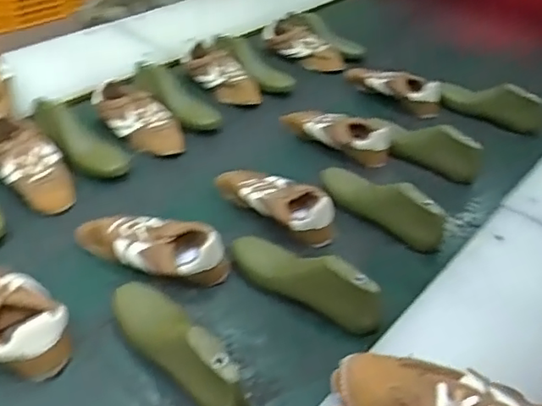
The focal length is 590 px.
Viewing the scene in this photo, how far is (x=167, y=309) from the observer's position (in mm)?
768

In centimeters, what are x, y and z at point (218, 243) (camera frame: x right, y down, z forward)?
(-7.9, 6.1, 89.9)

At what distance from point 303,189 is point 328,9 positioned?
3.654 feet

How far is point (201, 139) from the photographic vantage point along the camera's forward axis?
1237 mm

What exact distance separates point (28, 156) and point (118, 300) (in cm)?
39.3

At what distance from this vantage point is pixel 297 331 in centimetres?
82.9

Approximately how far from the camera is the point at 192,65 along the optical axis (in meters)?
1.436

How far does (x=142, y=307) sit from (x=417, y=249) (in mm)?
508

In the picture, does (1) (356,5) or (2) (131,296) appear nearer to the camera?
(2) (131,296)

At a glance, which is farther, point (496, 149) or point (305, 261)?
point (496, 149)

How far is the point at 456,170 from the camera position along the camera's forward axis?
1175mm

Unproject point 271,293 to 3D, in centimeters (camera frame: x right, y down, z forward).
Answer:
(0.1, 13.6, 88.6)

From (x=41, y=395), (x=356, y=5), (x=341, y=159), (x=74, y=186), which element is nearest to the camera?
(x=41, y=395)

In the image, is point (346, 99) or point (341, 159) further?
point (346, 99)

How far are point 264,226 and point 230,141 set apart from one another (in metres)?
0.290

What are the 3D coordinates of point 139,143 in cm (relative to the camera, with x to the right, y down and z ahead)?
(-26.7, -12.1, 119.6)

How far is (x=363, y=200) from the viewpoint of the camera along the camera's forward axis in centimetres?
107.1

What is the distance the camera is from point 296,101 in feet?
4.836

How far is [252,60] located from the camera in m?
1.404

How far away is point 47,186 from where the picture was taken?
100.7 centimetres

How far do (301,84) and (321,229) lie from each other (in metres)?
0.640

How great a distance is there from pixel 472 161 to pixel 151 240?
0.629m

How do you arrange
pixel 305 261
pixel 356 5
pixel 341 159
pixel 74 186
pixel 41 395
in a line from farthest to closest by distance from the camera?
1. pixel 356 5
2. pixel 341 159
3. pixel 74 186
4. pixel 305 261
5. pixel 41 395
